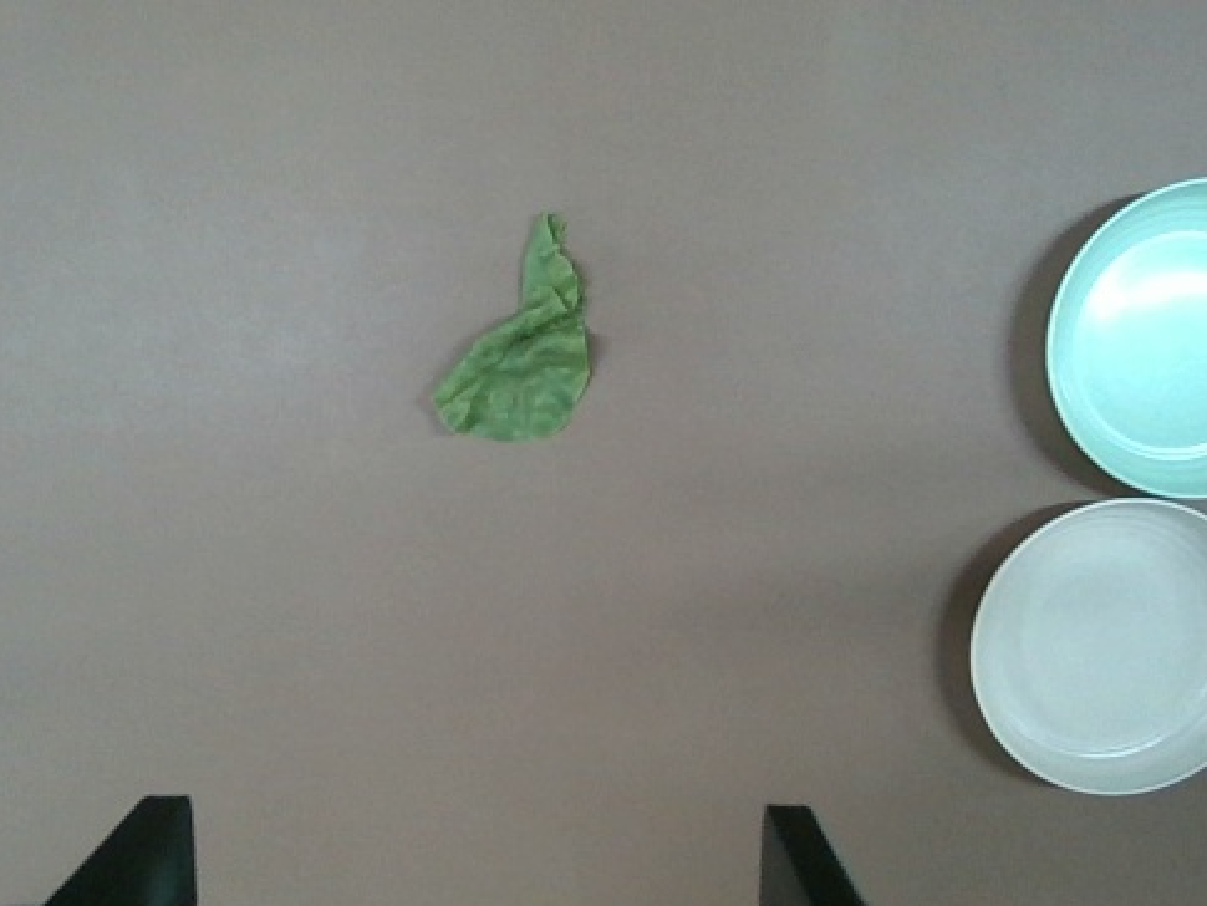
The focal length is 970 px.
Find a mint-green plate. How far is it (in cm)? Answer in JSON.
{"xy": [1188, 329], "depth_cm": 61.4}
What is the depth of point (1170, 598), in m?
0.632
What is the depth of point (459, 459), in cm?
63.1
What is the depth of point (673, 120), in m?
0.606
